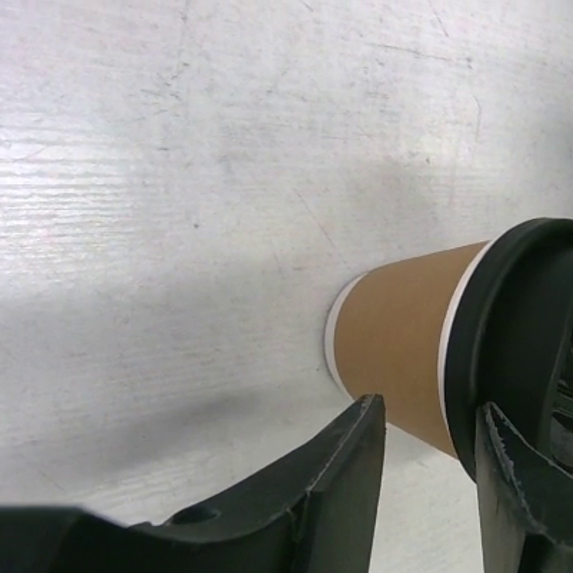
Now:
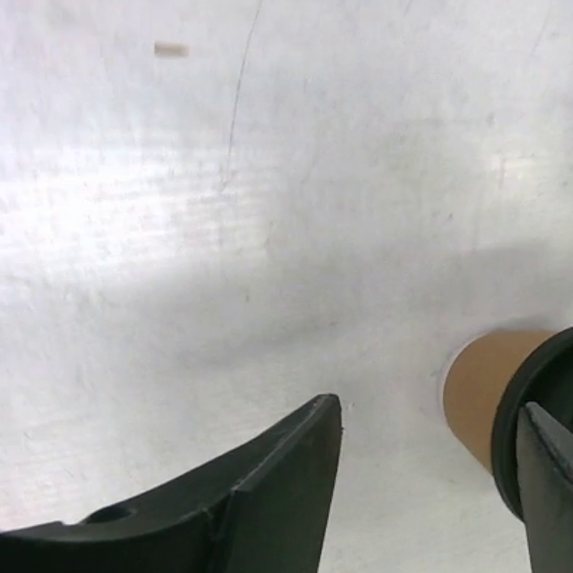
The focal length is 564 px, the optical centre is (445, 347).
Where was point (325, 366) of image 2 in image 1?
[287, 322]
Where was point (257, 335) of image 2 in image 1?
[208, 277]
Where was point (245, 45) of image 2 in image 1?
out of view
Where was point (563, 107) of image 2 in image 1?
[535, 66]
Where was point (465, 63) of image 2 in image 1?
out of view
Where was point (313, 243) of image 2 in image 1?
[279, 172]
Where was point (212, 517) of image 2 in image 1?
on the gripper
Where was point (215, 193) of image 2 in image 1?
[161, 91]
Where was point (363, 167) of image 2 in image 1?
[338, 92]
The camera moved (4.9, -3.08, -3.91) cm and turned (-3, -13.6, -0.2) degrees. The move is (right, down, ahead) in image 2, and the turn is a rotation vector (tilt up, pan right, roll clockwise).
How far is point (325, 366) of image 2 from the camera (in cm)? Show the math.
Match in image 1: (287, 322)
Lens distortion: small
Corrected for the turn = (287, 322) rotated by (3, 13.6, 0.2) degrees = (425, 293)
Parallax in x = 425 - 325 = 100 px
Pixels from centre = 425 - 445 = -20 px
Depth = (focal length × move right - pixels from centre × move ahead) / parallax = (564 × 4.9 - (-20) × (-3.91)) / 100 = (2763.6 - 78.2) / 100 = 2685.4 / 100 = 26.9 cm
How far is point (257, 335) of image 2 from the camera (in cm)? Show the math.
Match in image 1: (208, 277)
Lens distortion: small
Corrected for the turn = (208, 277) rotated by (3, 13.6, 0.2) degrees = (353, 252)
Parallax in x = 353 - 257 = 96 px
Pixels from centre = 353 - 445 = -92 px
Depth = (focal length × move right - pixels from centre × move ahead) / parallax = (564 × 4.9 - (-92) × (-3.91)) / 96 = (2763.6 - 359.72) / 96 = 2403.88 / 96 = 25.0 cm
